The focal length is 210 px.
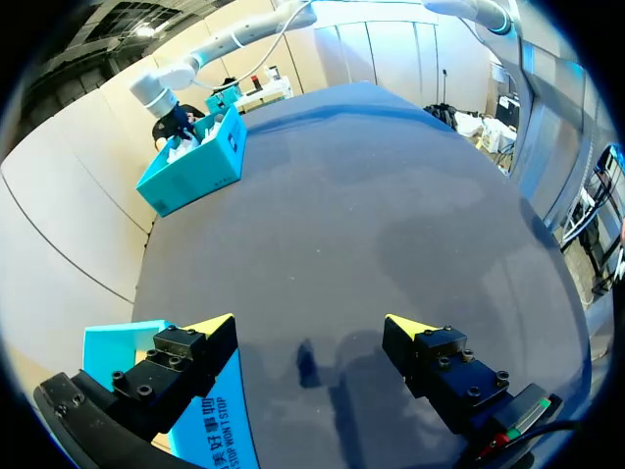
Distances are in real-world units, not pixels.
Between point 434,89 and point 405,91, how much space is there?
1.273ft

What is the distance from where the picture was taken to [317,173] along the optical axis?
17.69 inches

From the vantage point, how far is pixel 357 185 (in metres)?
0.397

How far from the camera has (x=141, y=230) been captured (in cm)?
162.9

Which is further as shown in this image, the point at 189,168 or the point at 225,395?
the point at 189,168

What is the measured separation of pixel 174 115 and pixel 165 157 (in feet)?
0.544

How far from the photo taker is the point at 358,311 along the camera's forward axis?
0.259 meters

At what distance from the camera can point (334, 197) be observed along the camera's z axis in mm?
393

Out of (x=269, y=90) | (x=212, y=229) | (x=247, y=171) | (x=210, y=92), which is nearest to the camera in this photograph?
(x=212, y=229)

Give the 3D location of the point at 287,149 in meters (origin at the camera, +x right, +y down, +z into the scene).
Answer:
(-0.069, -0.239, 0.548)

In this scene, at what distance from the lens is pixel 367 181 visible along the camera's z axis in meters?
0.400

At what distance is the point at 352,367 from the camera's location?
217 mm

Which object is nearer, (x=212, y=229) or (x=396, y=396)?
(x=396, y=396)

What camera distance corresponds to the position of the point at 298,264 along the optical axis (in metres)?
0.324

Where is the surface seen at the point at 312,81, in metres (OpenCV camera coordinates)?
(0.004, -1.645, 1.797)

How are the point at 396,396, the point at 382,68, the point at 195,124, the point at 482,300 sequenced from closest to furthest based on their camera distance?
the point at 396,396 < the point at 482,300 < the point at 195,124 < the point at 382,68

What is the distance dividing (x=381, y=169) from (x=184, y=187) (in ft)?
1.644

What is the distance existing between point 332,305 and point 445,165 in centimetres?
38.9

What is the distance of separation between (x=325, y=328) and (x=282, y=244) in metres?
0.162

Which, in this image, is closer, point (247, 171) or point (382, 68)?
point (247, 171)

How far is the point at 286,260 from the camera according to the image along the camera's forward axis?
0.335 meters

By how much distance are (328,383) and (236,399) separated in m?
0.125

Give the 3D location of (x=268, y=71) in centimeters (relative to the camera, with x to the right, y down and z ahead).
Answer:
(-41.3, -155.6, 148.8)
